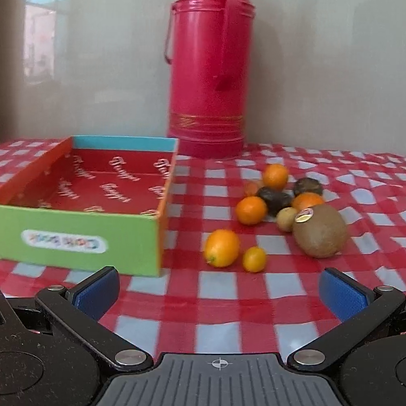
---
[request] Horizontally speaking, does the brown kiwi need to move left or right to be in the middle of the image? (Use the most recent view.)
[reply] left
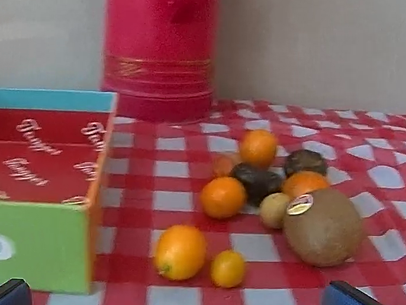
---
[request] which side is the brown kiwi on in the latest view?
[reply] right
